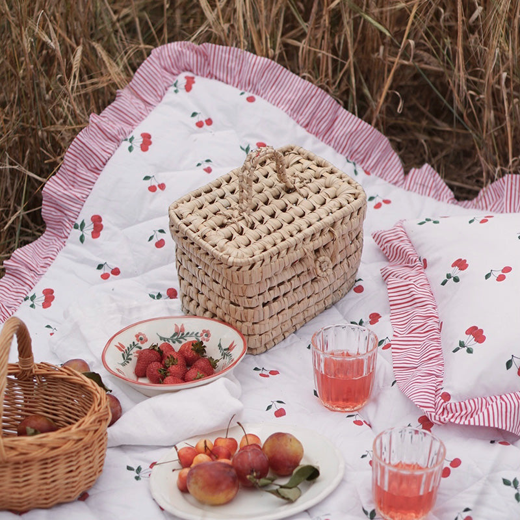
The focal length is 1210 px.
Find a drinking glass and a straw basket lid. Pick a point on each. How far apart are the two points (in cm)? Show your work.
Drinking glass: at (344, 365), depth ≈ 141.4 cm
Straw basket lid: at (268, 207), depth ≈ 151.8 cm
Gap across the image ≈ 21.0 cm
Depth gap = 151.8 − 141.4 = 10.4 cm
Straight-line distance = √(gap across the image² + depth gap²) = √(21.0² + 10.4²) = 23.4 cm
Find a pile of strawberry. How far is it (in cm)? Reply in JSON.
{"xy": [175, 363], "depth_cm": 144.0}
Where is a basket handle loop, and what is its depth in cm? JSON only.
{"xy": [251, 168], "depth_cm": 148.9}
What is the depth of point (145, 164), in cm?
173.9
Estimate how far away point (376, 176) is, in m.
1.818
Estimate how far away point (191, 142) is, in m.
1.774
